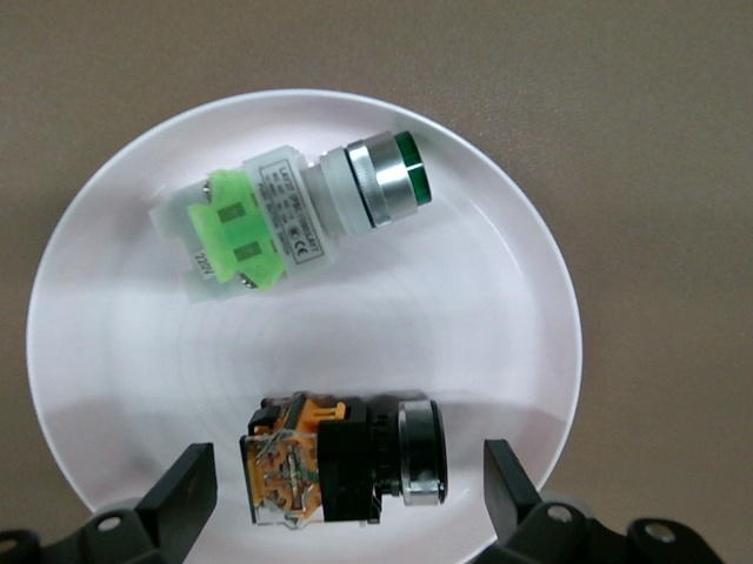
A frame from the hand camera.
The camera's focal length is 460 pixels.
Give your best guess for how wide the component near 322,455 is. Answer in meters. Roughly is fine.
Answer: 0.04
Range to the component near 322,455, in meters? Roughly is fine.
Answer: 0.15
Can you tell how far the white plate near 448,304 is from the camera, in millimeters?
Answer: 167
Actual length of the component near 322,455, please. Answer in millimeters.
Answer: 66
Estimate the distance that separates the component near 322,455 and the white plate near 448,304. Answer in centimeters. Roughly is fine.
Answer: 7
